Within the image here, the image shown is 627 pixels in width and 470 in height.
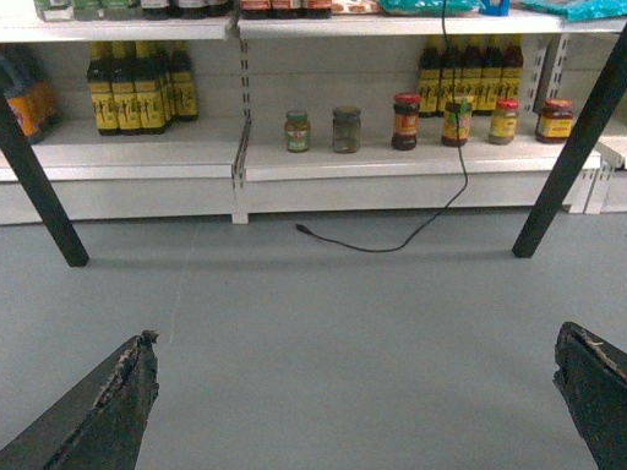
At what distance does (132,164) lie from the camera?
46.99 inches

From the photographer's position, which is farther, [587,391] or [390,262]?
[390,262]

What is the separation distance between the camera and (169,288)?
41.61 inches

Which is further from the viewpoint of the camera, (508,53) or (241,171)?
(508,53)

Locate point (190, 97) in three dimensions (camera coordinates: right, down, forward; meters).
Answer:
(-0.361, -0.405, 1.438)

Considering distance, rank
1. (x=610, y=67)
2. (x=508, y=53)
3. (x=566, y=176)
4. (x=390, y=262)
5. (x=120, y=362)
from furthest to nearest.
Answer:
1. (x=508, y=53)
2. (x=390, y=262)
3. (x=566, y=176)
4. (x=610, y=67)
5. (x=120, y=362)

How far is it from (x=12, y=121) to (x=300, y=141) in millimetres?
640

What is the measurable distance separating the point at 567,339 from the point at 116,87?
1378 mm

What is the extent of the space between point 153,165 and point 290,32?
1.476 ft

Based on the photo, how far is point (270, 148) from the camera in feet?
4.305

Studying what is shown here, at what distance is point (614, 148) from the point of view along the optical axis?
4.208ft

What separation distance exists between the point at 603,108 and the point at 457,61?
0.644m

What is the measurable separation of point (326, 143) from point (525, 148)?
20.45 inches

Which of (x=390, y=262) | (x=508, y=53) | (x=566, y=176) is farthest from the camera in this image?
(x=508, y=53)

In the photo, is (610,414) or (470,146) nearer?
(610,414)

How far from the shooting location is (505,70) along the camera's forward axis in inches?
57.11

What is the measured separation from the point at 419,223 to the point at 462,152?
0.695ft

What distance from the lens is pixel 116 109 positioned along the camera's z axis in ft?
4.318

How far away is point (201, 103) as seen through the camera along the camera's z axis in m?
1.501

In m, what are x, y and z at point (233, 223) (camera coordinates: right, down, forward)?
(-0.212, -0.032, 1.298)

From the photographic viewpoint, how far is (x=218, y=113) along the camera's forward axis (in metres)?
1.519

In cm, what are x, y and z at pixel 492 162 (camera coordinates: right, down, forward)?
(44.1, -18.1, 122.3)

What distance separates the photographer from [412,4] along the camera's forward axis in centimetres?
109.1
